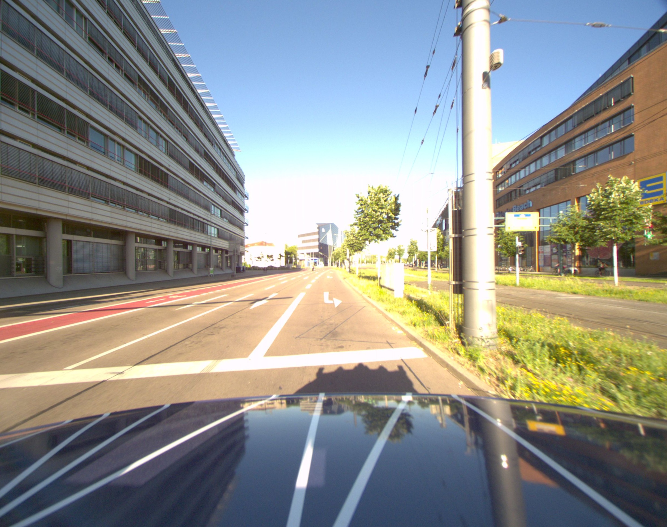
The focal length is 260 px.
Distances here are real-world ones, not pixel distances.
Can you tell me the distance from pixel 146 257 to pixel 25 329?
1775 cm

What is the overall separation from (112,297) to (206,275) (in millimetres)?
20671

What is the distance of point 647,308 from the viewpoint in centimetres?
1047

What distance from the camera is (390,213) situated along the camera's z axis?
45.5 ft

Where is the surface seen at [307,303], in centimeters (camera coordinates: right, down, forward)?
(-113, 170, 1080)

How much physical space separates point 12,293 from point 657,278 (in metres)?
49.0

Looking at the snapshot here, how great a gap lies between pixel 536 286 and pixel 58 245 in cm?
2877

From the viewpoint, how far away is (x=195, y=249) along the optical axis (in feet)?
103

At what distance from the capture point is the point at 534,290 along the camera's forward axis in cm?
1664

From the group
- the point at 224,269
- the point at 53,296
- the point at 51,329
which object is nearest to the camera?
the point at 51,329

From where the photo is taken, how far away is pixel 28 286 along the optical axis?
12.6 m

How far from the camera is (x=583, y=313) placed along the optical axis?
9431mm

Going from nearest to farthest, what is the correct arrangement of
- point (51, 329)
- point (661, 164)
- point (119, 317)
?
point (51, 329), point (119, 317), point (661, 164)

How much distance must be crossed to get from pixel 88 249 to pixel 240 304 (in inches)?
532

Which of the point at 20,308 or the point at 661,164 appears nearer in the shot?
the point at 20,308

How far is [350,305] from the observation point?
33.7 feet

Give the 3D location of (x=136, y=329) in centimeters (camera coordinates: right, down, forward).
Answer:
(-554, 184, 695)

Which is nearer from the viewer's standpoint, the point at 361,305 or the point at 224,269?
the point at 361,305

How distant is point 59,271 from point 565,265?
51560 millimetres

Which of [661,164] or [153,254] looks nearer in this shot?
[153,254]

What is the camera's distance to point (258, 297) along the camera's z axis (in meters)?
13.7

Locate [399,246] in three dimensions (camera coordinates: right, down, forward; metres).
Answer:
(14.95, -3.79, 59.77)

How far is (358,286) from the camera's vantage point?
16027mm
